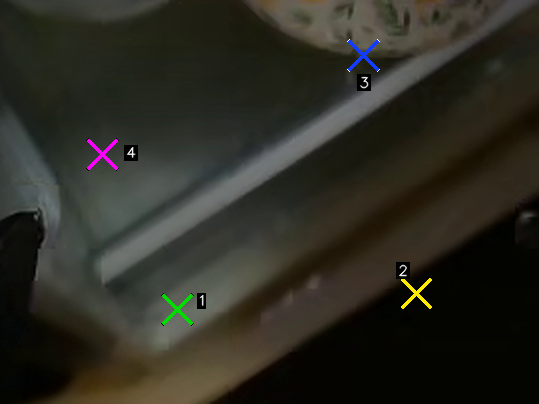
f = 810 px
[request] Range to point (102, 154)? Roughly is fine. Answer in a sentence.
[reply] Along the camera's viewing axis, point (102, 154) is 44 cm out.
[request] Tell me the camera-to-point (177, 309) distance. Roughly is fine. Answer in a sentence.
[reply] The distance from the camera to point (177, 309) is 61 cm.
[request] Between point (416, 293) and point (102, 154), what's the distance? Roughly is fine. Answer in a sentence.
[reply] Point (416, 293) and point (102, 154) sit about 36 cm from each other.
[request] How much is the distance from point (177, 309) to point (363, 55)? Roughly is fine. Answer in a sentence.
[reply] As the crow flies, point (177, 309) to point (363, 55) is 26 cm.
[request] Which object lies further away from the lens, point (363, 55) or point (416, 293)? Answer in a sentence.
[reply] Of point (363, 55) and point (416, 293), the one sitting further away is point (416, 293).
